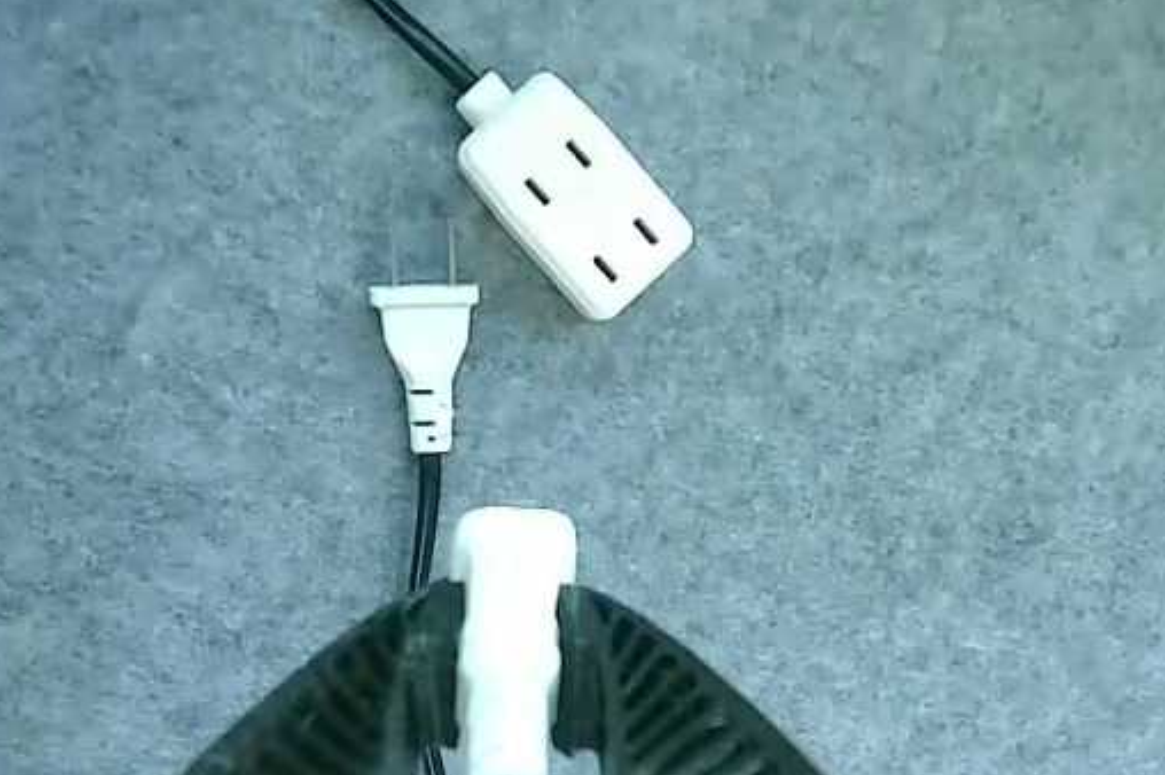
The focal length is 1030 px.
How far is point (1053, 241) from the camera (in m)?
0.267
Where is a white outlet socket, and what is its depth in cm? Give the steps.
Position in the image: (574, 189)
Endpoints: (476, 85), (650, 286)
Size in the image = √((650 - 476)² + (286 - 85)²) = 266 px
Actual size ≈ 5.8 cm
Distance from the camera = focal length × actual size / size in the image = 1030 × 5.8 / 266 = 22.5 cm
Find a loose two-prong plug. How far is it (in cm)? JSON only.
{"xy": [425, 335], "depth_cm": 23.1}
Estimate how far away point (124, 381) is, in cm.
23.1
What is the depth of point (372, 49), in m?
0.229
